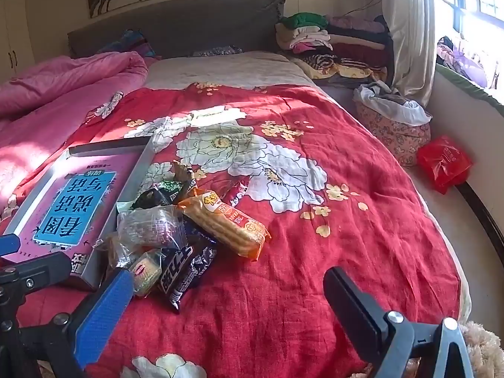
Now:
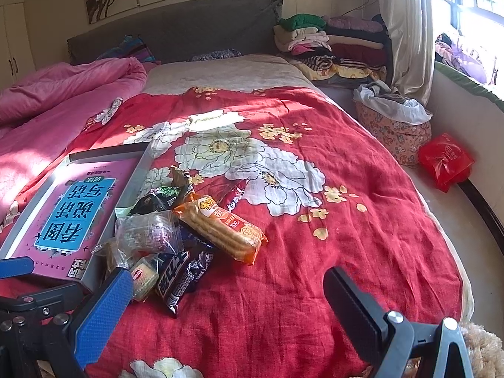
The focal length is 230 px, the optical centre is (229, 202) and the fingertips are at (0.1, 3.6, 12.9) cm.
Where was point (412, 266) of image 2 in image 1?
[412, 264]
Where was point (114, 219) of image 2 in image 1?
[116, 213]
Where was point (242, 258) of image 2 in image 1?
[246, 254]
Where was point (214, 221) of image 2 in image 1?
[218, 216]
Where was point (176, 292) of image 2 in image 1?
[179, 287]
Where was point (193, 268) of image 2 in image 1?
[196, 263]
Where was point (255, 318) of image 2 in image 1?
[259, 314]
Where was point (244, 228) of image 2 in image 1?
[248, 224]
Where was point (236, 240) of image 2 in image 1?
[240, 236]
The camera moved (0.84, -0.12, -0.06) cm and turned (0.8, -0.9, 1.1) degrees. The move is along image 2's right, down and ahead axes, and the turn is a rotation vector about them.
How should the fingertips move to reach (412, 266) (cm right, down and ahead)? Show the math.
In image 1: (412, 264)
Lens distortion: too large to triangulate
Depth ~ 19.7 cm
Right of the camera ~ 21.3 cm
Down from the camera ~ 7.4 cm
Offset = (right, down, depth) - fingertips = (21.3, 7.4, 19.7) - (0.1, 3.6, 12.9) = (21.2, 3.8, 6.8) cm
If I closed now, would that point be between the fingertips? no
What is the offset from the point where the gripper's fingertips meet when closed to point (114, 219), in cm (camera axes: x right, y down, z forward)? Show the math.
In image 1: (116, 213)
Lens distortion: too large to triangulate
Depth ~ 28.2 cm
Right of the camera ~ -15.5 cm
Down from the camera ~ 2.3 cm
Offset = (right, down, depth) - fingertips = (-15.5, 2.3, 28.2) - (0.1, 3.6, 12.9) = (-15.6, -1.3, 15.3) cm
If I closed now, would that point be between the fingertips? no
